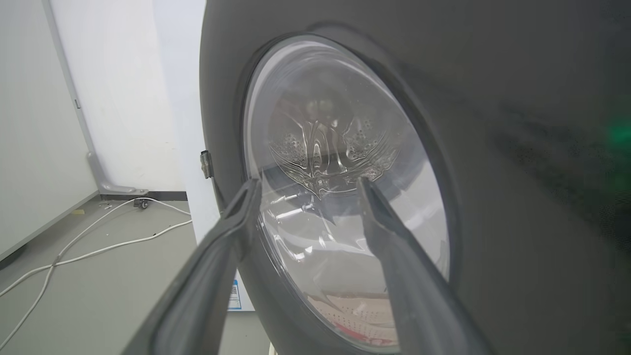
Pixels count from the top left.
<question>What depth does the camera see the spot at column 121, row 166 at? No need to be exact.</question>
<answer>108cm.</answer>
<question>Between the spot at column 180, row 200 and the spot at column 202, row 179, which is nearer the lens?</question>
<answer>The spot at column 202, row 179.</answer>
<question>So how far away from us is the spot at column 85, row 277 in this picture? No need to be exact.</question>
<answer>75cm.</answer>
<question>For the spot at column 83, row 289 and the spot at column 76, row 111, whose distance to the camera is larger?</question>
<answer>The spot at column 76, row 111.</answer>
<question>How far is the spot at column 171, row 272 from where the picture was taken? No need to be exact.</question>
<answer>77cm.</answer>
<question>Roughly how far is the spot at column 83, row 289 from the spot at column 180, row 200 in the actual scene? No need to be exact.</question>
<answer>51cm.</answer>
